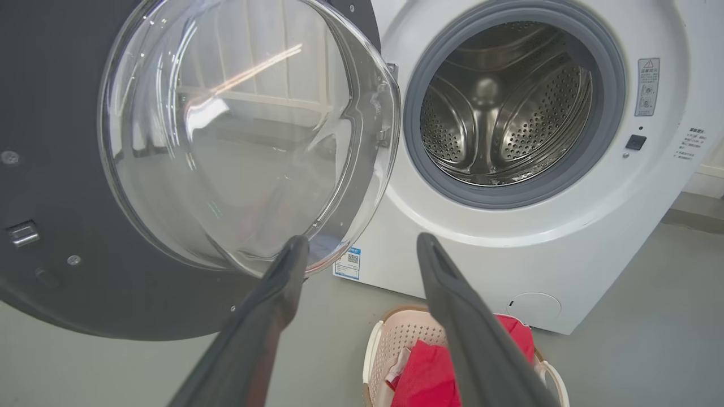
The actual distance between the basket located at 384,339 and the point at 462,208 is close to 27.2 cm.
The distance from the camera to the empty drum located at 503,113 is 68.3 cm.
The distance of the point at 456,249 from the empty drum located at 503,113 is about 38.0 cm.
